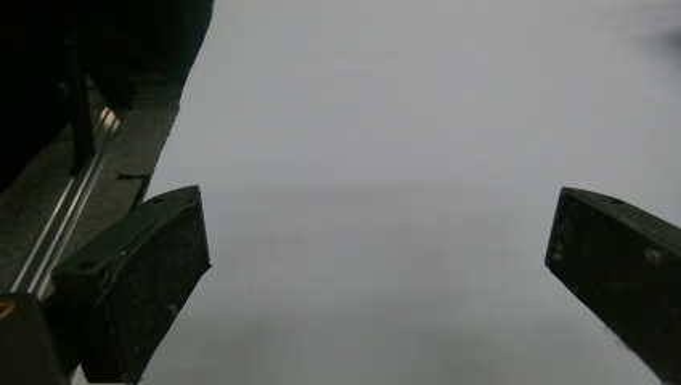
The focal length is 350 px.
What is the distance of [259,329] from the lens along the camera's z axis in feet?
0.422

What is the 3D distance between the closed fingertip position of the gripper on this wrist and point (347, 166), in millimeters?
69

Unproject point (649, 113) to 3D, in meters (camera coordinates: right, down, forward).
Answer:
(0.177, -0.046, 0.198)

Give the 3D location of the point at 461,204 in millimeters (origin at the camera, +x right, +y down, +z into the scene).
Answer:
(56, 5, 162)

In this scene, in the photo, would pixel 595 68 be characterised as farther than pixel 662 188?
Yes

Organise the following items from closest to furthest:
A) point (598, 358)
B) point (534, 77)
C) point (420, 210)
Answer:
point (598, 358) → point (420, 210) → point (534, 77)

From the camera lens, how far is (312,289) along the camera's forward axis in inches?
5.42

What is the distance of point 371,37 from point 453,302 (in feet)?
0.670

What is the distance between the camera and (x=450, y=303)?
0.132 metres

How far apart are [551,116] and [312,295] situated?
0.169 metres

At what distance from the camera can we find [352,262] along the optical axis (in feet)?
0.475

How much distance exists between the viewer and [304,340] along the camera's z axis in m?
0.126

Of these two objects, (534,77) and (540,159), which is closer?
(540,159)

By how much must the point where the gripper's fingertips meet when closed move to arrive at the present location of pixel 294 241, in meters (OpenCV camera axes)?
(-0.030, 0.019, 0.040)

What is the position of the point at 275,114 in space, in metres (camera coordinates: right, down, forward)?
(-0.039, -0.046, 0.207)

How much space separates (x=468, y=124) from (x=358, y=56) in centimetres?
9.5

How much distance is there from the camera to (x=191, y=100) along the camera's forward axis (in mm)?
218

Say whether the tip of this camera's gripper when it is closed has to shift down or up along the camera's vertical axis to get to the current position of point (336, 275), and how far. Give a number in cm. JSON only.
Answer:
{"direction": "down", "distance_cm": 3.1}

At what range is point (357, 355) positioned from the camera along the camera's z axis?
0.122 m

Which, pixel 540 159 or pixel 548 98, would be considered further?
pixel 548 98

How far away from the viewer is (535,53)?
0.240 m

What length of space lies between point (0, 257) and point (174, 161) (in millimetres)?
1002

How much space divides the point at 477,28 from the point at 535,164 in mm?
143

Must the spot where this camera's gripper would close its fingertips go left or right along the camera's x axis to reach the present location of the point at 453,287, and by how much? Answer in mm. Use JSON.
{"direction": "right", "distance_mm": 34}

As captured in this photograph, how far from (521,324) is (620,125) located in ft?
0.460

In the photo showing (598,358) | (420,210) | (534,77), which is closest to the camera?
(598,358)

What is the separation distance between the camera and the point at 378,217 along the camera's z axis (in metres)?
0.158
